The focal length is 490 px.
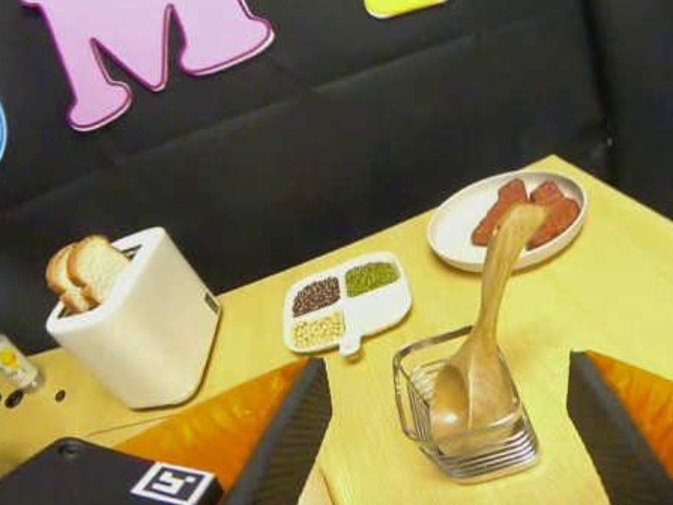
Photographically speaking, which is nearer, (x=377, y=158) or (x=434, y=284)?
(x=434, y=284)

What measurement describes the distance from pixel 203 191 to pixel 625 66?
0.817 m

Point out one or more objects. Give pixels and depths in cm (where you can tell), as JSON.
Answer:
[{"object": "plate", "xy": [463, 230], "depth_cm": 59.7}, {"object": "glass chopstick holder", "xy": [467, 420]}, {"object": "wooden spoon", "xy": [487, 323], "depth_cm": 29.9}]

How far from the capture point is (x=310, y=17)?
0.650 meters

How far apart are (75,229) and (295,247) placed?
38.6cm

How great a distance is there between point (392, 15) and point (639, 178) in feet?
2.129

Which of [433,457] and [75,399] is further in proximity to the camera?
[75,399]

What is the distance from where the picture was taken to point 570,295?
0.434 metres

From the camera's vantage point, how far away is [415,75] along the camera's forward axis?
0.725 meters

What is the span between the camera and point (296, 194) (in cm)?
77.8

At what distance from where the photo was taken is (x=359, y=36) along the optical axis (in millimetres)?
678

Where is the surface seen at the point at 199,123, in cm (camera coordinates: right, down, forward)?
(-21.8, -21.0, 69.5)

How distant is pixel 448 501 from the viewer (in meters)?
0.315

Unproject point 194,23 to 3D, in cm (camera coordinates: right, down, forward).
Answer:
(-23.1, -36.7, 62.1)

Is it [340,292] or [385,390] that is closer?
[385,390]

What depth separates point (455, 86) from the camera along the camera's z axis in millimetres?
746

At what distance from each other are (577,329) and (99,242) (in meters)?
0.518

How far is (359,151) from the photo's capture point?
767 mm
